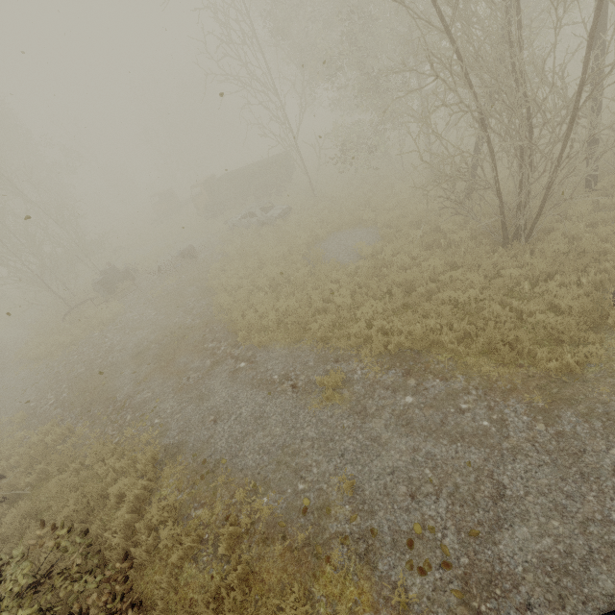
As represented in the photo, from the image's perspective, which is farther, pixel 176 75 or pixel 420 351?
pixel 176 75

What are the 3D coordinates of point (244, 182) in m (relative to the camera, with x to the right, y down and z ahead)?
(-4.59, -9.14, 22.41)

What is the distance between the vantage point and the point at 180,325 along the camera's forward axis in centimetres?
1271

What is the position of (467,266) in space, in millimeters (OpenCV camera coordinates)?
(4687, -1196, 9008)

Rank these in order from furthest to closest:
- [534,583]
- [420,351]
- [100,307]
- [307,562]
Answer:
[100,307] → [420,351] → [307,562] → [534,583]

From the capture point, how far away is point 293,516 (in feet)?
18.1

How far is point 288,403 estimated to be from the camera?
7.58 metres

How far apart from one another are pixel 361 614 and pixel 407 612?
63cm

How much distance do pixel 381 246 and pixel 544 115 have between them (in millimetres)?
5830

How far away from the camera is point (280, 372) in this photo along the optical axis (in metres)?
8.53

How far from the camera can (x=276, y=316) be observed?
1017 centimetres

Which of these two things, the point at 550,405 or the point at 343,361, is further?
the point at 343,361

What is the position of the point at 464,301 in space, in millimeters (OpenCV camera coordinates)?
(4135, -164, 8094)

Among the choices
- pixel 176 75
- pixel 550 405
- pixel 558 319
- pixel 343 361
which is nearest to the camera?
pixel 550 405

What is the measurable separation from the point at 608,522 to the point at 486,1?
9.58 m

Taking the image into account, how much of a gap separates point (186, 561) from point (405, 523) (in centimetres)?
395

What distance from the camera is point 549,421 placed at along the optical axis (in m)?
5.32

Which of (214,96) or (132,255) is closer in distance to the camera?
(132,255)

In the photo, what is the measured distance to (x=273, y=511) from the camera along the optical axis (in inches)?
225

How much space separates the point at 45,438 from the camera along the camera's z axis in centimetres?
922

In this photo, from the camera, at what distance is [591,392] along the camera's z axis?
211 inches
